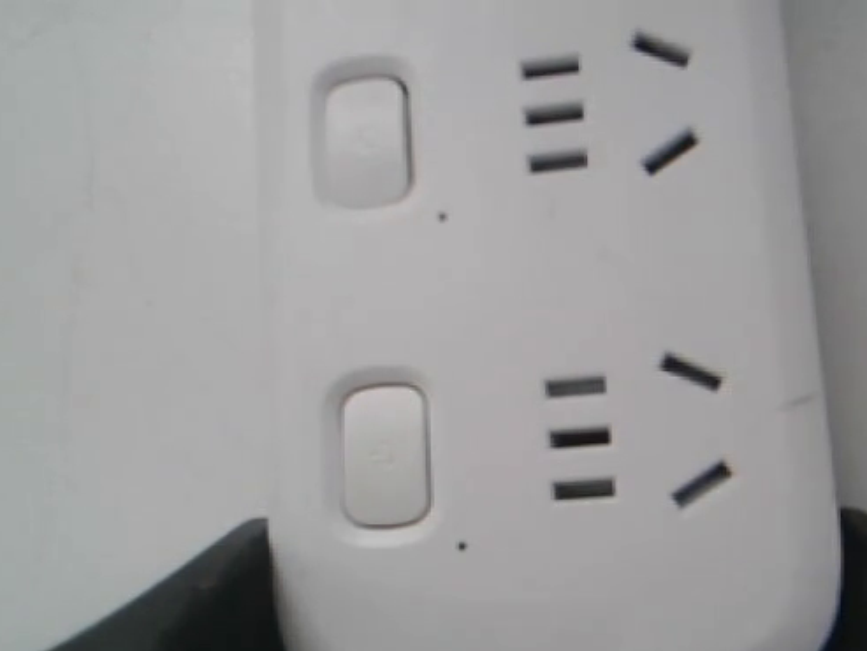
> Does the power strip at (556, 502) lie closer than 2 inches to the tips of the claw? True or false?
true
